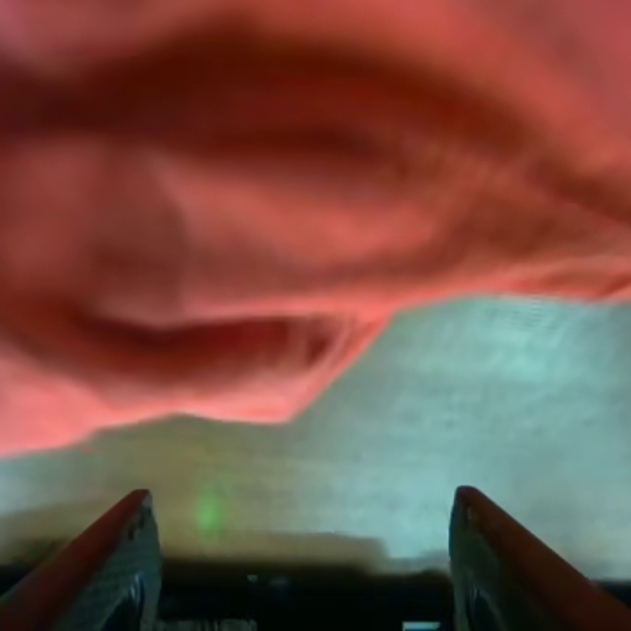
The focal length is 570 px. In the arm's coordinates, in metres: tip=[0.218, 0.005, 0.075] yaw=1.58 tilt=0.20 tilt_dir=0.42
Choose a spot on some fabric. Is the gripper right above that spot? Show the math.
Fabric: at (207, 176)
Where the gripper would land: (286, 312)
Offset right in the picture ≈ -0.017 m
Offset up in the picture ≈ 0.032 m
Picture right, in the arm's axes = (cos(yaw), sin(yaw)) = (cos(1.58), sin(1.58)) = (-0.009, 1.000)
Picture up, in the arm's axes = (-sin(yaw), cos(yaw)) = (-1.000, -0.009)
Move = offset right × picture right + offset up × picture up = -0.017 × (-0.009, 1.000) + 0.032 × (-1.000, -0.009) = (-0.032, -0.017) m
Goal = tip + move = (0.218, 0.005) + (-0.032, -0.017) = (0.186, -0.012) m
Distance to move = √((-0.032)² + (-0.017)²) = 0.036 m
Lined up (within 0.02 m)? 0.036 ≥ 0.02, so no
